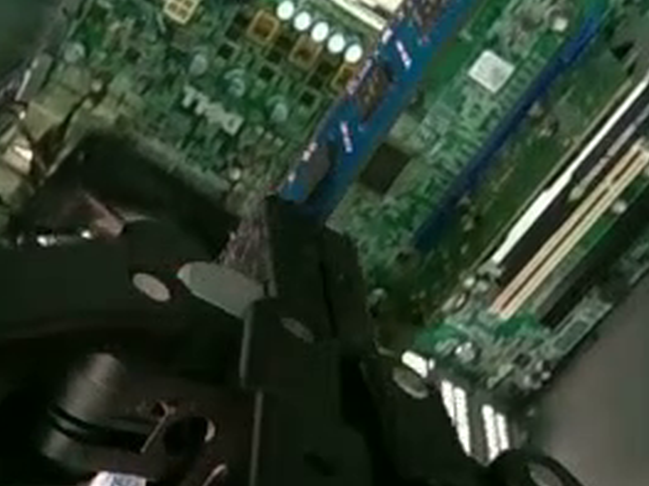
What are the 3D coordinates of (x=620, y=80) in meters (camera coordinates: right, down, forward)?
(0.087, -0.048, 0.307)

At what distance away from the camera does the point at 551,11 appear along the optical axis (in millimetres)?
365

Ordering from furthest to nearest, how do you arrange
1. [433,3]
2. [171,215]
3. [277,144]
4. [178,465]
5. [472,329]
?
[472,329] → [277,144] → [171,215] → [433,3] → [178,465]

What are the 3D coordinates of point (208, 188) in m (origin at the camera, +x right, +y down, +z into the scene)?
(-0.048, -0.022, 0.402)

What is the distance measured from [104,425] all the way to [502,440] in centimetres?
31.7

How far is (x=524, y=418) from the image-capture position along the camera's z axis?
431mm

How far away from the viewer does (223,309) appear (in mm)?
124

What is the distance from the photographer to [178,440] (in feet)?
0.372

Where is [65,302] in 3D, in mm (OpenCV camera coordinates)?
(-28, 6, 104)

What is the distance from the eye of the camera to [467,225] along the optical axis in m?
0.354

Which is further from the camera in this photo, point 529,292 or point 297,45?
point 529,292

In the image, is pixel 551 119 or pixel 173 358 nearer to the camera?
pixel 173 358

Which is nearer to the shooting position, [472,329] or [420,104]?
[420,104]

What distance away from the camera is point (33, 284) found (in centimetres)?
10.4

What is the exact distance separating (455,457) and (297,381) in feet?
0.074

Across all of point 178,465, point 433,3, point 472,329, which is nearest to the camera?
point 178,465

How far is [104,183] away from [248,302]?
206mm

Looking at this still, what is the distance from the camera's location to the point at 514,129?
366 mm

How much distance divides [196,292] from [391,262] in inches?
11.44

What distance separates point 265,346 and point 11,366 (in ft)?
0.104

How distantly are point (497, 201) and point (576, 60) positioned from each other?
5.6cm

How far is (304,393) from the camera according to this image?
0.109m

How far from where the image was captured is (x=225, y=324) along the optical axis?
0.399 feet
